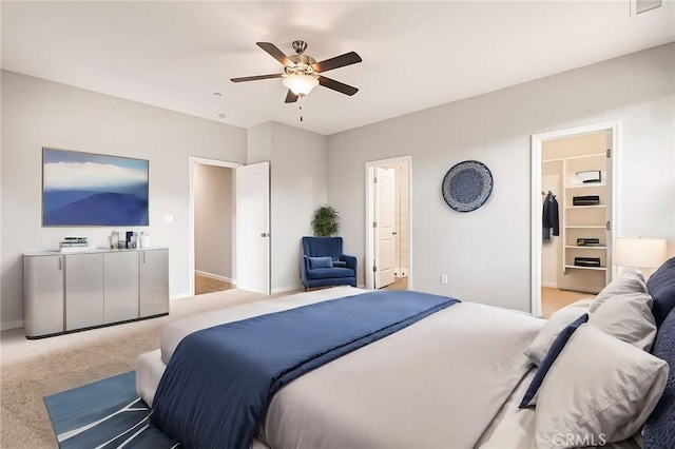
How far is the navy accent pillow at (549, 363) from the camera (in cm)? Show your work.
Edge pixels: (584, 313), (523, 408)
Real size ≈ 42.2 cm
Apparent size = sqrt((584 - 523)^2 + (408 - 313)^2) = 113 px
Focal length ≈ 330 px
Depth = focal length * real size / apparent size = 330 * 42.2 / 113 = 123.2 cm
